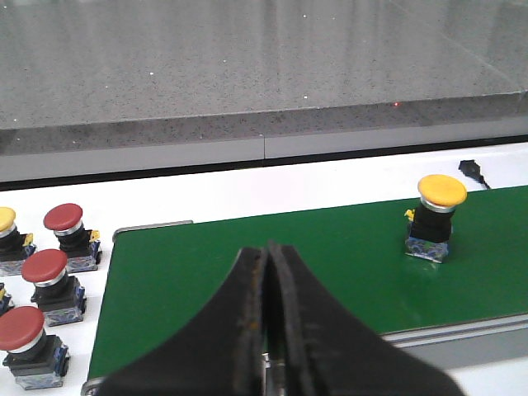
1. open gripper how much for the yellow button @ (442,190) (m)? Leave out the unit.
0.038
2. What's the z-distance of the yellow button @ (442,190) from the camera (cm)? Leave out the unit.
34.3
